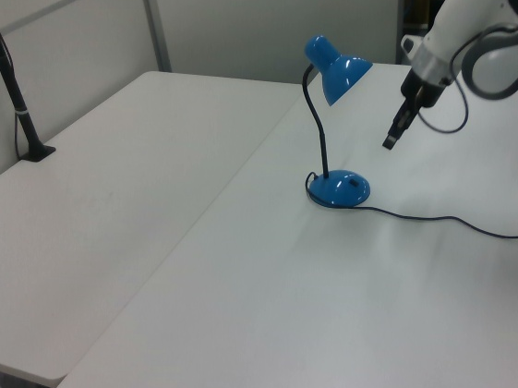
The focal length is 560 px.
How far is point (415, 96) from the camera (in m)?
1.053
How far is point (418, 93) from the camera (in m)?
1.046
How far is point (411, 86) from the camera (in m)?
1.049
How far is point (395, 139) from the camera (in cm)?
115.4
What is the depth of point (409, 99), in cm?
106.1
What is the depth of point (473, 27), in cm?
94.3
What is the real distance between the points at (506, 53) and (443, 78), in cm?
16.0
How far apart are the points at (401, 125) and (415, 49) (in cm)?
13.9
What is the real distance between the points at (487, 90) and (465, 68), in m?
0.050
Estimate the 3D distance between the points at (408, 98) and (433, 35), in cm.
12.4
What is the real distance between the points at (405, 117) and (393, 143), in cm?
9.5
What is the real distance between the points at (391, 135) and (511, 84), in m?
0.299
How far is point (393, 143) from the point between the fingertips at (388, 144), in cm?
1.7
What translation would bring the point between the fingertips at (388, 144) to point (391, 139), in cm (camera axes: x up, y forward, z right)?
0.8, -2.6, 0.1
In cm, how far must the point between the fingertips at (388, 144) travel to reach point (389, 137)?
3.0
